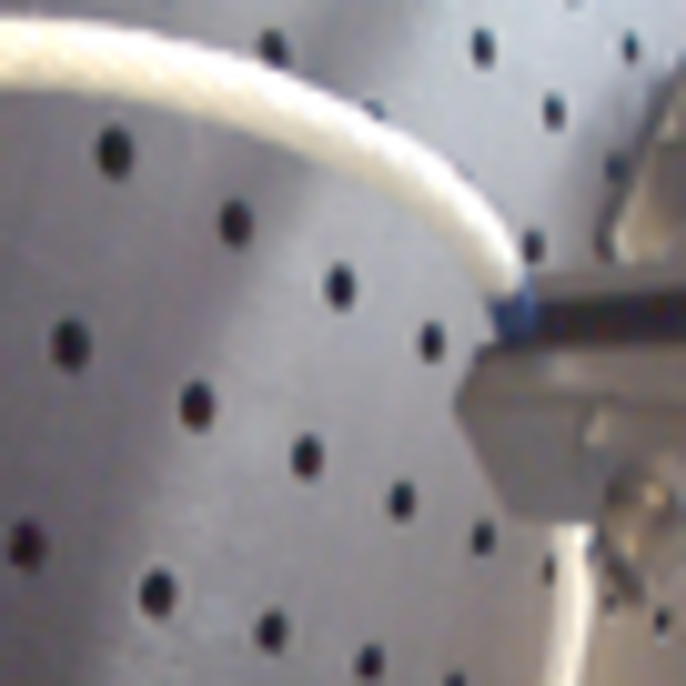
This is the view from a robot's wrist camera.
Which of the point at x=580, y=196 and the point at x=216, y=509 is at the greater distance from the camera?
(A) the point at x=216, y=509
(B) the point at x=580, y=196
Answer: (B)
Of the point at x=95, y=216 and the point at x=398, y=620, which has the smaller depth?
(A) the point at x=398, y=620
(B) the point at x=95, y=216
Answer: (B)
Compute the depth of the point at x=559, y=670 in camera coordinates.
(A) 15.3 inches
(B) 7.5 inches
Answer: (B)
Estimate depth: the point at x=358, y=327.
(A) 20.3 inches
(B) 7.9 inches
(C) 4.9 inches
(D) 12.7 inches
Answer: (B)
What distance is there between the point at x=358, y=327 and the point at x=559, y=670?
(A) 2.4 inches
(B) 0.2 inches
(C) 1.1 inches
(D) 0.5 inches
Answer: (A)
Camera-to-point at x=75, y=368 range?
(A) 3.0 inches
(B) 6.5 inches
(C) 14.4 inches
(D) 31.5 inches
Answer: (B)
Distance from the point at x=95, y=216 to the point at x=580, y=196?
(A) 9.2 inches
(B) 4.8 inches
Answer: (B)
